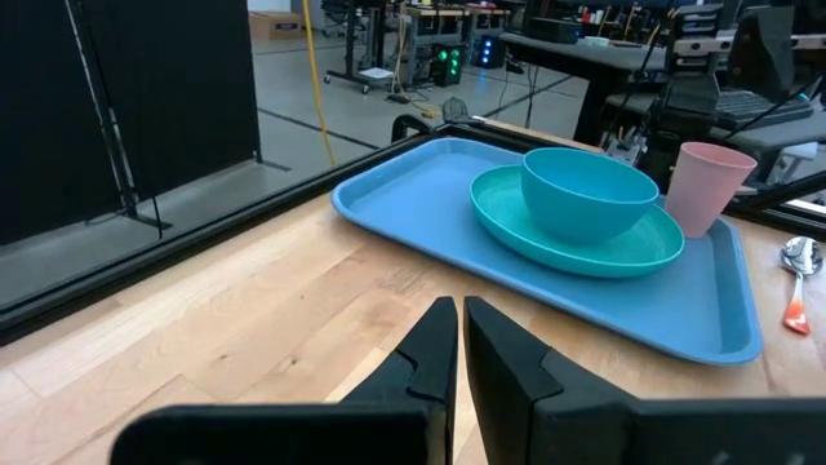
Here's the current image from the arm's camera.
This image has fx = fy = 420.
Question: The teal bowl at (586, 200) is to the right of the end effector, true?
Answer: yes

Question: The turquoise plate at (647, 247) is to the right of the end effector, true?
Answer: yes

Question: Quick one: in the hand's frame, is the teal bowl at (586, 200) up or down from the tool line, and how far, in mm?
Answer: 52 mm down

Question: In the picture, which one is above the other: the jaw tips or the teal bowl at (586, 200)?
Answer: the teal bowl at (586, 200)

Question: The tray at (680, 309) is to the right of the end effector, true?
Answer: yes

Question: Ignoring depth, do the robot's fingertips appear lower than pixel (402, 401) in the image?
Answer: no

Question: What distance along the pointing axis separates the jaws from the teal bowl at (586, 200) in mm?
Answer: about 303 mm

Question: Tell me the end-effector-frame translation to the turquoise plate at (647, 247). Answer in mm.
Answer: 254 mm to the right, then 119 mm down, then 349 mm forward

